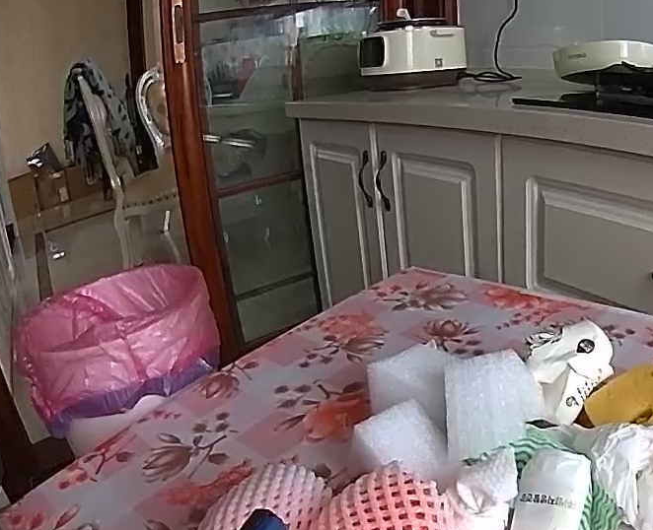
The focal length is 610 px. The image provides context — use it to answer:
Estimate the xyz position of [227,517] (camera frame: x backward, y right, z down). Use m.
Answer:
(-0.327, -0.063, 0.140)

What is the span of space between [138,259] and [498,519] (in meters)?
2.970

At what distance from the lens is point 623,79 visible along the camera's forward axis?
2.976ft

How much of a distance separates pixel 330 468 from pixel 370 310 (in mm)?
293

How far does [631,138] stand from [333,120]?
32.90 inches

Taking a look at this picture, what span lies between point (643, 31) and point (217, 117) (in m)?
1.119

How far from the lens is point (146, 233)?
114.85 inches

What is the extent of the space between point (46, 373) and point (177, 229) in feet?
10.506

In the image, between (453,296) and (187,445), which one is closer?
(187,445)

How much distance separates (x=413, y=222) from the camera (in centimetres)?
122.0

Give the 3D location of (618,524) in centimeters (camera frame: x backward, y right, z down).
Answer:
(-30.2, 16.6, 15.2)

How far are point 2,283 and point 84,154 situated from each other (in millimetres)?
720

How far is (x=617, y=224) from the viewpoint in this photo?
29.99 inches

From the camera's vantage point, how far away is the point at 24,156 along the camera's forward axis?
5257 mm

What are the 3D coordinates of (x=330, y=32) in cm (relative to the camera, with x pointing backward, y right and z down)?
(-176.2, -2.3, -70.3)

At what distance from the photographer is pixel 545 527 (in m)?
0.301

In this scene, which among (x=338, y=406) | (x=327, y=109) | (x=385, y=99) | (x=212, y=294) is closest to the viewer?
(x=338, y=406)

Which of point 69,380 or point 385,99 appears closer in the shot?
point 69,380

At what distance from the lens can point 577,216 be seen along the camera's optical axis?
0.829m

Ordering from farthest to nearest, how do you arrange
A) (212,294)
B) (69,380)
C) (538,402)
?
(212,294), (69,380), (538,402)

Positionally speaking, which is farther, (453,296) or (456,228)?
(456,228)

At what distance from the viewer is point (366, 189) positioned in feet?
4.440

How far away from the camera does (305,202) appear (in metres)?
1.831
